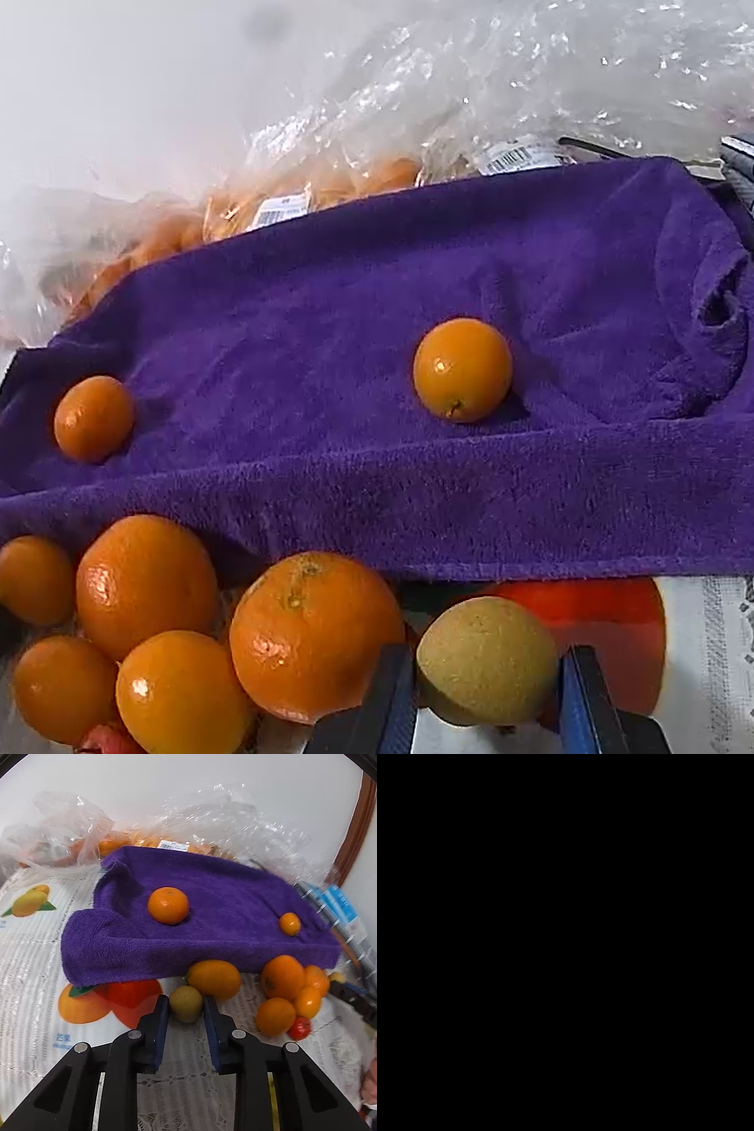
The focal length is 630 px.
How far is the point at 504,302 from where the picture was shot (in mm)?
254

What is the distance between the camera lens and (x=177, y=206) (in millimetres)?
498

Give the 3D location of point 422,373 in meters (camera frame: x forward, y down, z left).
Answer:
(0.197, -0.001, -0.014)

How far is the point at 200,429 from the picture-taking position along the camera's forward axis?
0.26m

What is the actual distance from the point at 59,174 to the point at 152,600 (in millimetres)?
555

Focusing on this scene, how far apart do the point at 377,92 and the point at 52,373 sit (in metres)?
0.28

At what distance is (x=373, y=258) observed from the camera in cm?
33.3

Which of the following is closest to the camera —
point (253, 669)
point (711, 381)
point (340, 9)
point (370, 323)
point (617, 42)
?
point (253, 669)

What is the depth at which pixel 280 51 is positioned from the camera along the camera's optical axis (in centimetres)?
44.0

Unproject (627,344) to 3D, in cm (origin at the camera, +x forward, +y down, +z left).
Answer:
(20.6, -1.4, -8.6)

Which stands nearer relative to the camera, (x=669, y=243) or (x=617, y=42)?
(x=669, y=243)

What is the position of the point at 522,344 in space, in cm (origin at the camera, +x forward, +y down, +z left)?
(22.6, -1.3, -5.3)

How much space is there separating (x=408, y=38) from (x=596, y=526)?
0.38m

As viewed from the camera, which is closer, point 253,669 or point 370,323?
point 253,669

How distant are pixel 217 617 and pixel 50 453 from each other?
0.569 feet

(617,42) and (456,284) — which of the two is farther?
(617,42)

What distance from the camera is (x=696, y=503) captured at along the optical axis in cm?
12.4

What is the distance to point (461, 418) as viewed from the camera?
19.3cm

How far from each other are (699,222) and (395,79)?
0.27 meters

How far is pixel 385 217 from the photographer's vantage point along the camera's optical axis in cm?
32.8

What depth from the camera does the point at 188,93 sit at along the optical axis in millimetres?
478

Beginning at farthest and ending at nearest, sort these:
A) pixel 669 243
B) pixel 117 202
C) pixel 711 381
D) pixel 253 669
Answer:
pixel 117 202, pixel 669 243, pixel 711 381, pixel 253 669

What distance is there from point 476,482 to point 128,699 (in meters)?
0.10
